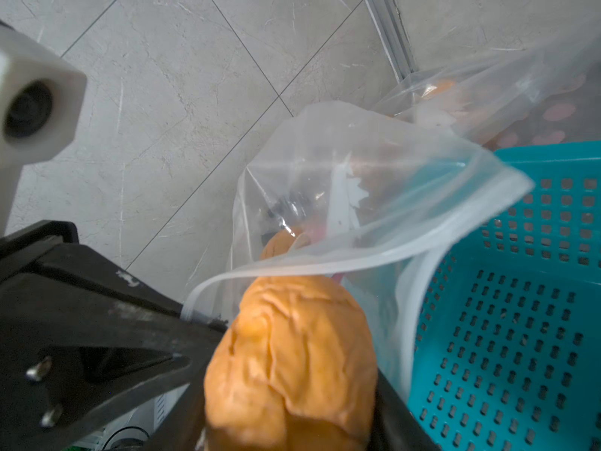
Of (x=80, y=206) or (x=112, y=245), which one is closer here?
(x=80, y=206)

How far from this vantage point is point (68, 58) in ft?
1.167

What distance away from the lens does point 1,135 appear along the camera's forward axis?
2.46 inches

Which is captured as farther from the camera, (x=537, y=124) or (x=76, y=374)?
(x=537, y=124)

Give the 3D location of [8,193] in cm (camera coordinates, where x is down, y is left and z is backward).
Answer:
(-1.2, 11.5, -9.6)

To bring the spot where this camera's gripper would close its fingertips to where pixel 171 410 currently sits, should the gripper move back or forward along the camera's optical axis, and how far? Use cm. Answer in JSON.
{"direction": "back", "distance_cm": 2.8}

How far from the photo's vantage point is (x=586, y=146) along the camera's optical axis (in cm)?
16.6

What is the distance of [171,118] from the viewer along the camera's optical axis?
1.416ft

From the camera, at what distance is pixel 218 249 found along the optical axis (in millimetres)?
537

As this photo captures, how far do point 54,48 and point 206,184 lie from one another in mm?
267

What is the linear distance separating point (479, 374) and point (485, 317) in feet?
0.151

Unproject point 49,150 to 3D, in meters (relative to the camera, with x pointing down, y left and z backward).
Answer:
(-0.023, 0.083, -0.081)

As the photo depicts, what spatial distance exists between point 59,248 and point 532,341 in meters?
0.316

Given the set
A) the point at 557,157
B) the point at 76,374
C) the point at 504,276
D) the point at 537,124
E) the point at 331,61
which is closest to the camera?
the point at 76,374

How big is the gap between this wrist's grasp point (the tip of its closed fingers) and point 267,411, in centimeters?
3.8

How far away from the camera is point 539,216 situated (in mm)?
202

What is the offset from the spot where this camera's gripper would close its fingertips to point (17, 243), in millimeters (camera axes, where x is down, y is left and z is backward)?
(-44, 120, -11)

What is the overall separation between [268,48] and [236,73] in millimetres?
75

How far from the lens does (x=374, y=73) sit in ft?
1.895

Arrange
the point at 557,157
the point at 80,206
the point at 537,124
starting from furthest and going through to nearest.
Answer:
the point at 80,206, the point at 537,124, the point at 557,157

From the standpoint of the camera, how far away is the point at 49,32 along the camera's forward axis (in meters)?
0.340

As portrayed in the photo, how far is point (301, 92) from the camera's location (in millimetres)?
518

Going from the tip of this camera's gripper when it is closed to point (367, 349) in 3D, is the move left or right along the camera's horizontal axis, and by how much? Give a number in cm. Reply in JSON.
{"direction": "right", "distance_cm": 2.1}

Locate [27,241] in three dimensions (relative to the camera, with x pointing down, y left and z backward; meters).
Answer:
(0.007, 0.123, -0.110)

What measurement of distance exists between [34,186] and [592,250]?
2.157 feet

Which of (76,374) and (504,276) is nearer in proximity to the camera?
(76,374)

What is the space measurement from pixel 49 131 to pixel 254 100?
1.475 ft
